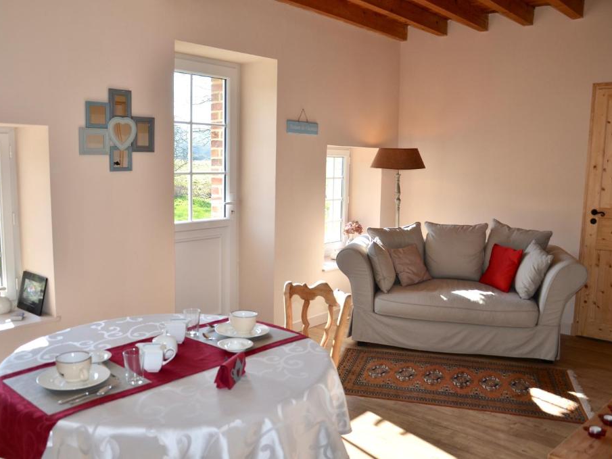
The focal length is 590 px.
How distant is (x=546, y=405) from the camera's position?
3.73m

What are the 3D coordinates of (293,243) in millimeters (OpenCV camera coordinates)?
(-111, 122, 5096)

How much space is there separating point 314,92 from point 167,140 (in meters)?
1.63

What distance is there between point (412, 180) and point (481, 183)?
0.74m

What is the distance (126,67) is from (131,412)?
98.7 inches

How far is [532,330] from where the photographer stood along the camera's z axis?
4.42 metres

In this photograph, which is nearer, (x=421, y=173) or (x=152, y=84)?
(x=152, y=84)

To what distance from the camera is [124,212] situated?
373cm

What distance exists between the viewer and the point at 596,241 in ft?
16.8

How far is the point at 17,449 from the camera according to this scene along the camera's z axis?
1.77 m

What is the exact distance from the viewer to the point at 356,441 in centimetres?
323

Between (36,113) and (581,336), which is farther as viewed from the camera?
(581,336)

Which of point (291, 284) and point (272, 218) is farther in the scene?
point (272, 218)

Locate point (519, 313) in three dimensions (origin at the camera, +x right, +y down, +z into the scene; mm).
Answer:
(1570, 623, 4405)

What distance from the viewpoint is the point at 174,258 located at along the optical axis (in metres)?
4.20

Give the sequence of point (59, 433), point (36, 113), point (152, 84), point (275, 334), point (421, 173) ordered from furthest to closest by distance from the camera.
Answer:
1. point (421, 173)
2. point (152, 84)
3. point (36, 113)
4. point (275, 334)
5. point (59, 433)

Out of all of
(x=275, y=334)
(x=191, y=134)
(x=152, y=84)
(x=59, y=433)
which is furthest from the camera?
(x=191, y=134)

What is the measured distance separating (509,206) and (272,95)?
8.24 ft

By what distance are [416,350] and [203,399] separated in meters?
3.10

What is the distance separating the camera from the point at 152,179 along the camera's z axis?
388 centimetres

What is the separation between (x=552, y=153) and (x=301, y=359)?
4036 mm

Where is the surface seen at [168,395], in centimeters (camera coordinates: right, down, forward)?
(-44, 53, 187)

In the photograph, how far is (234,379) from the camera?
6.38ft
